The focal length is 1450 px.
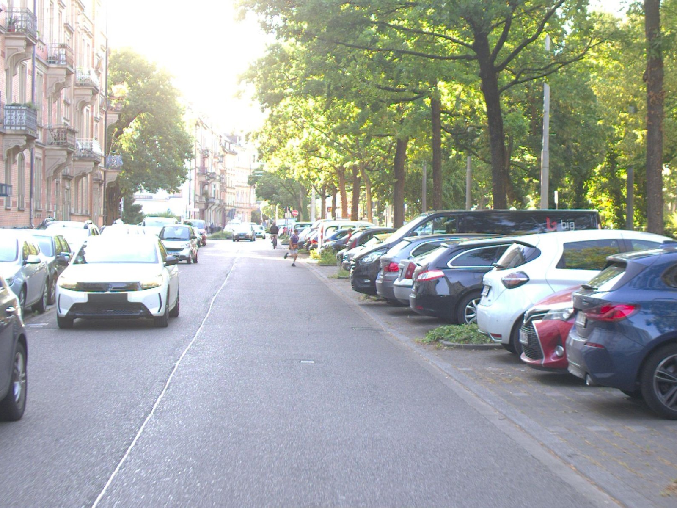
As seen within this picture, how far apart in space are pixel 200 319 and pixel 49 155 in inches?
1556

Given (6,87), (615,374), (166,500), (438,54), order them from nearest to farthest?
1. (166,500)
2. (615,374)
3. (438,54)
4. (6,87)

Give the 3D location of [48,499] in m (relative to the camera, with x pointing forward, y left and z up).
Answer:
(8.15, 1.63, -1.37)

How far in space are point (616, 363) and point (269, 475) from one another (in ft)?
13.0

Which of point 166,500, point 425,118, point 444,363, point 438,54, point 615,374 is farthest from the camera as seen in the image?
point 425,118

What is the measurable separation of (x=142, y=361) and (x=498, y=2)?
44.8 ft

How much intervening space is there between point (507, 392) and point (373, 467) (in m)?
4.85

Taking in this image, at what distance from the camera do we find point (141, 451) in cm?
992

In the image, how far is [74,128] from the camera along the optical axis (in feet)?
215

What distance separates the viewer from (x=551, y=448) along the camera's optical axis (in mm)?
10662

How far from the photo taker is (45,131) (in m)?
55.4

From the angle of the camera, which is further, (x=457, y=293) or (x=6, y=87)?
(x=6, y=87)

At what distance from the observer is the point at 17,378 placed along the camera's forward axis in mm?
10742

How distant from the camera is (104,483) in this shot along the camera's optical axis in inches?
342

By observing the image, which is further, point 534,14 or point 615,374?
point 534,14

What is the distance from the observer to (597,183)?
7442 cm

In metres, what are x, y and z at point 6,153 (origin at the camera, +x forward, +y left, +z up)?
(51.70, 11.81, 3.55)

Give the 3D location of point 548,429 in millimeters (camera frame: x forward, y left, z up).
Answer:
(11653, -1686, -1398)

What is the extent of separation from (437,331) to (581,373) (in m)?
10.4

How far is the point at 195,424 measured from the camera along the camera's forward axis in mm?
11351

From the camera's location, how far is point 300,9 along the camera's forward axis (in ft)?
101

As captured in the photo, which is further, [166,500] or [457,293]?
[457,293]

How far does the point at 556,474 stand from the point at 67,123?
60889 mm
